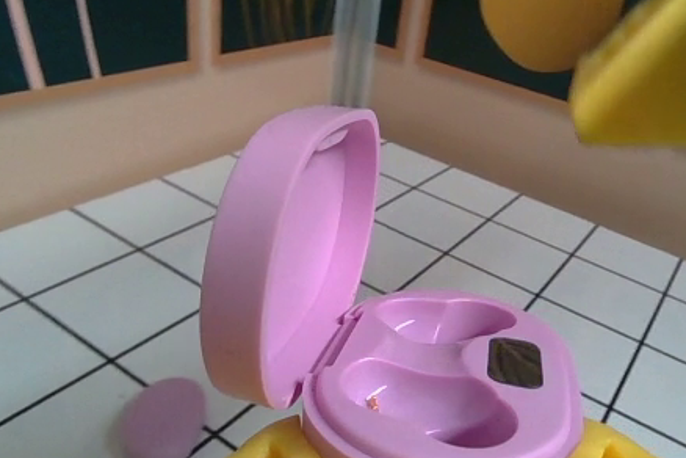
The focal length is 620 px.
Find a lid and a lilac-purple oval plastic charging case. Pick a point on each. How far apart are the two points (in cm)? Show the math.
Lid: pixel (296, 256), depth ≈ 10.0 cm
Lilac-purple oval plastic charging case: pixel (444, 424), depth ≈ 8.8 cm
Difference in the image plane ≈ 3.3 cm
Depth difference = 10.0 - 8.8 = 1.2 cm
Straight-line distance = √(difference in the image plane² + depth difference²) = √(3.3² + 1.2²) = 3.5 cm
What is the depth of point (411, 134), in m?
0.891
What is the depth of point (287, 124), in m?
0.079
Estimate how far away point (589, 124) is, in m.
0.192
